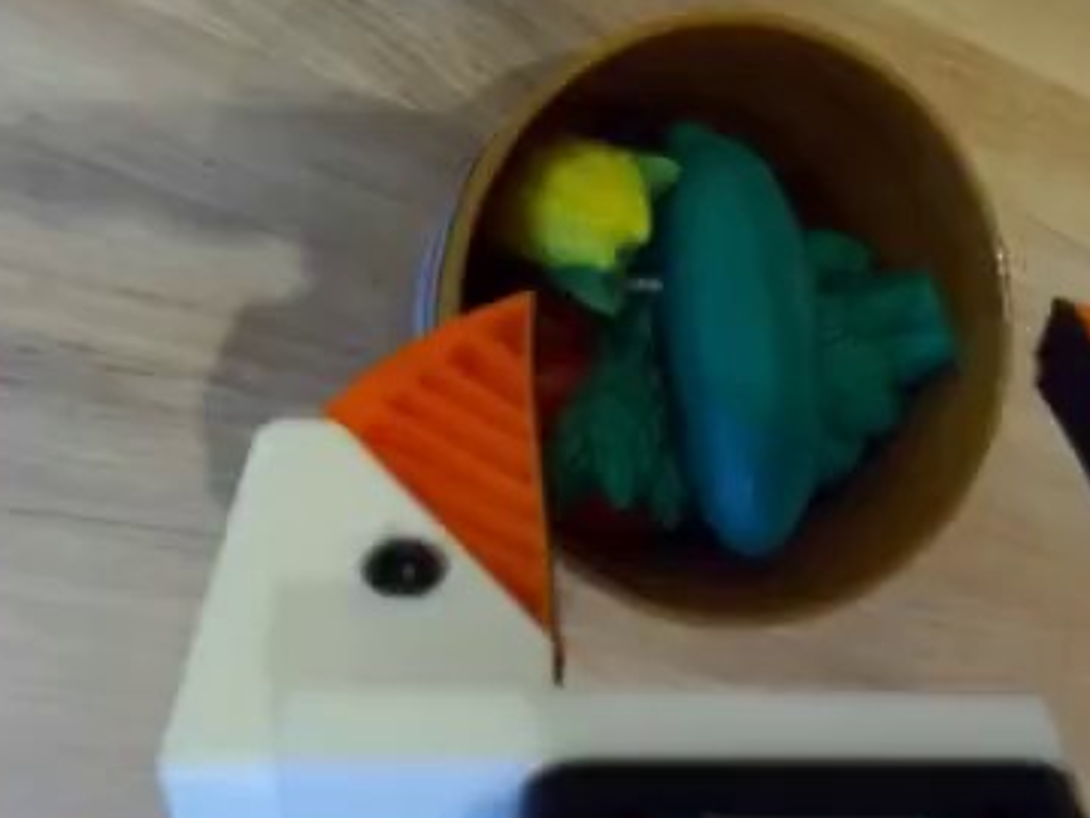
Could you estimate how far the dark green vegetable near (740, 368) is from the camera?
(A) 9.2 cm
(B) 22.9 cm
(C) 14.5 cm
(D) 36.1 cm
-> B
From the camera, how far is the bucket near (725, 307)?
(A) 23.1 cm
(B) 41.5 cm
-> A
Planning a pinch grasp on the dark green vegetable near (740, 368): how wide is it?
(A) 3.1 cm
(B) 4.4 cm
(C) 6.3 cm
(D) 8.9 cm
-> A
